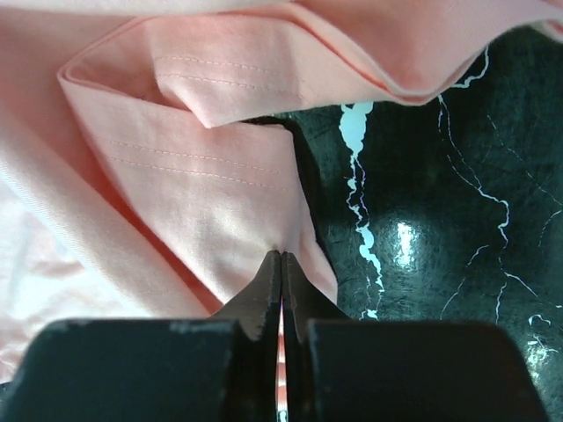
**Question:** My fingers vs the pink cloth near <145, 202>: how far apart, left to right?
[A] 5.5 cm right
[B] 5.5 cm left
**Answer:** [B] 5.5 cm left

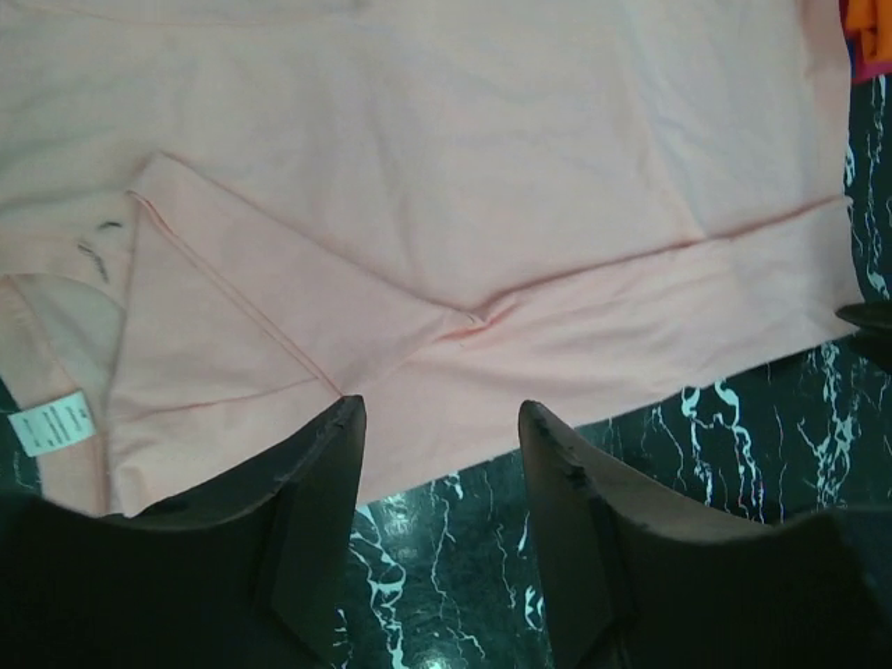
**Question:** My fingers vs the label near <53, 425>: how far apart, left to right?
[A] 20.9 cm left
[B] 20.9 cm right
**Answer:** [A] 20.9 cm left

